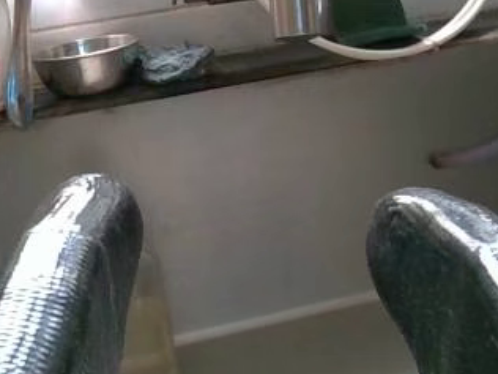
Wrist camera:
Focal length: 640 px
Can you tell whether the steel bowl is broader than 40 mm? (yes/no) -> Yes.
